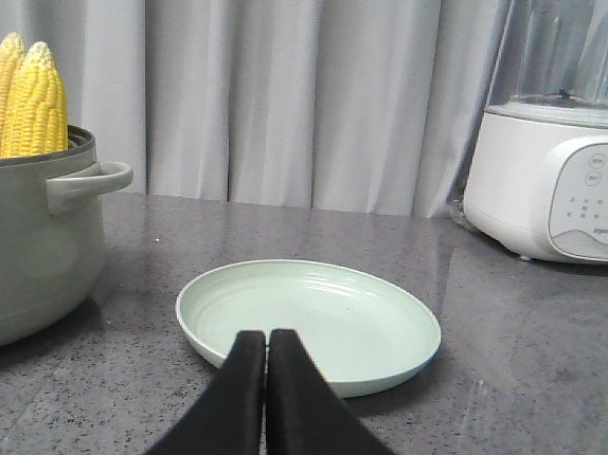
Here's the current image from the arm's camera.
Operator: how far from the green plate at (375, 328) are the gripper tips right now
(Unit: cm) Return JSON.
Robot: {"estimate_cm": 32.1}
